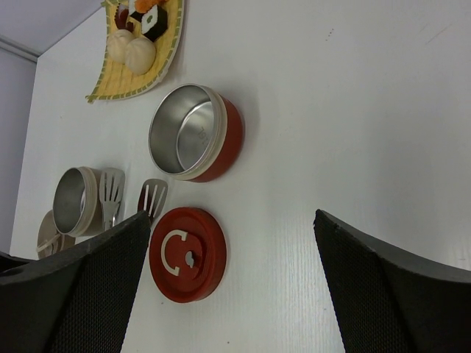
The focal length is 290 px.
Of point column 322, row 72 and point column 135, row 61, point column 135, row 61 is higher.
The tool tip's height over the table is 15.7 centimetres.
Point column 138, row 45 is 3.5 centimetres above the table.
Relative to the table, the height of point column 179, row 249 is 1.6 centimetres.
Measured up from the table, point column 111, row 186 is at 1.6 centimetres.
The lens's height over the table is 27.9 centimetres.
